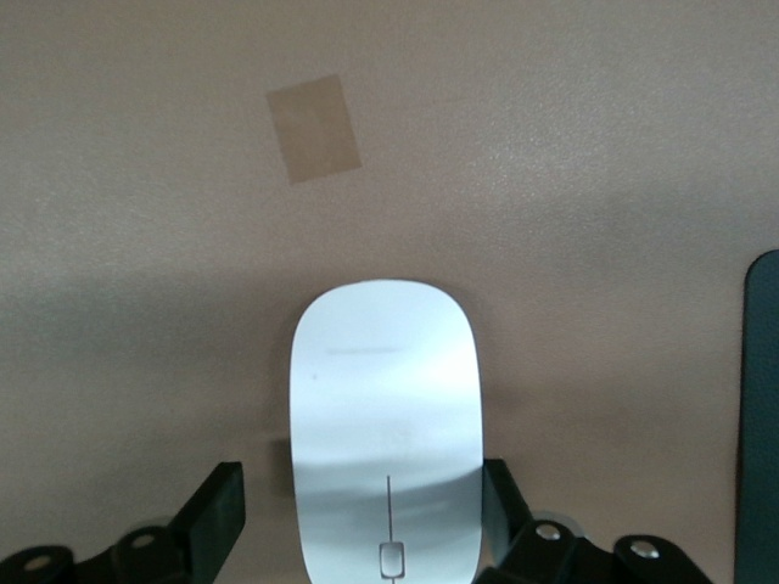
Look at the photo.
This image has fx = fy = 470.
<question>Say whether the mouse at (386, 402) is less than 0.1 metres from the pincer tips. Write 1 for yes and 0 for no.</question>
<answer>1</answer>
